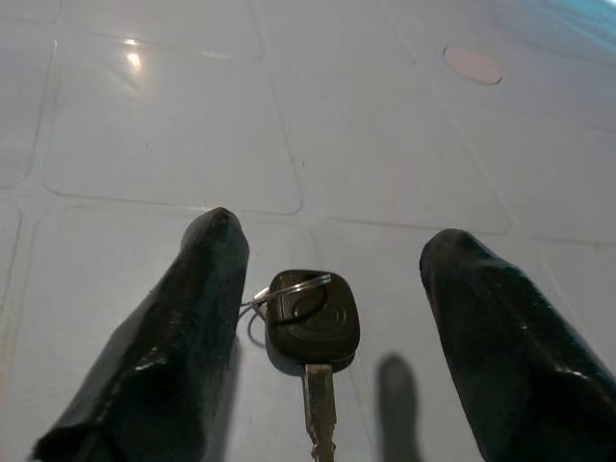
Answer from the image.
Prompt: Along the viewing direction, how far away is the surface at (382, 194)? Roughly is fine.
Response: It's roughly 19 centimeters from the lens.

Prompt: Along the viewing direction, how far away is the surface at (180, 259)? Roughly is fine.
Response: It's roughly 8 centimeters from the lens.

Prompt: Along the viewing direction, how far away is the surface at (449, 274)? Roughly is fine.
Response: It's roughly 9 centimeters from the lens.

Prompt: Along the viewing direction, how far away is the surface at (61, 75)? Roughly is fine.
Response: It's roughly 18 centimeters from the lens.

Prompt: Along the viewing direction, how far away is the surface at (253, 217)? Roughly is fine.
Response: It's roughly 16 centimeters from the lens.

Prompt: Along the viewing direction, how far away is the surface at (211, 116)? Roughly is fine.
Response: It's roughly 19 centimeters from the lens.

